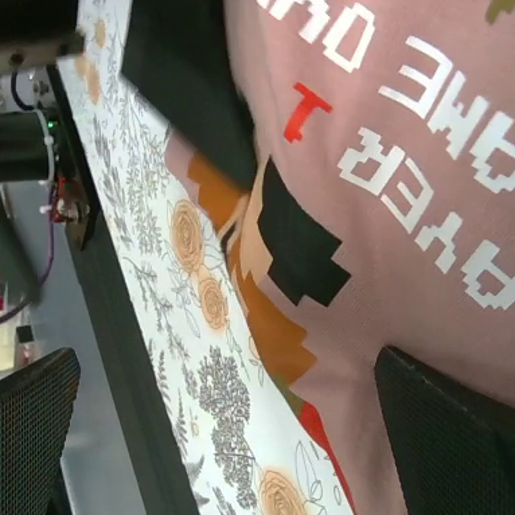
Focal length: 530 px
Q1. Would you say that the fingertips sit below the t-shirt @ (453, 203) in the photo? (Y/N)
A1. Y

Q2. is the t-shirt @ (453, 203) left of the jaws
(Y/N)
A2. N

